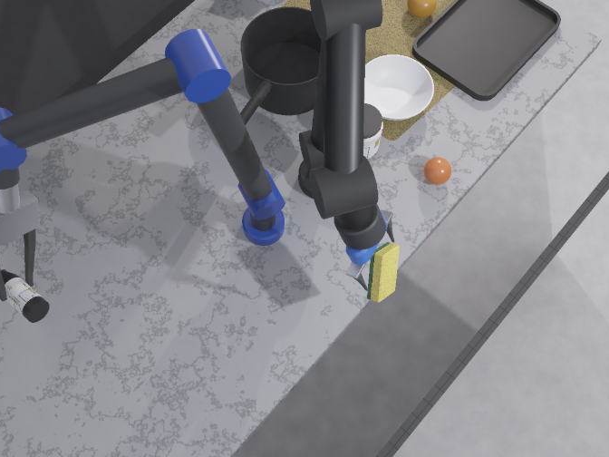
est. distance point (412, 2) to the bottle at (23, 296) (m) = 1.04
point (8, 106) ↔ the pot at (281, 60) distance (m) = 0.59
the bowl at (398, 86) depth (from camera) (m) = 1.64
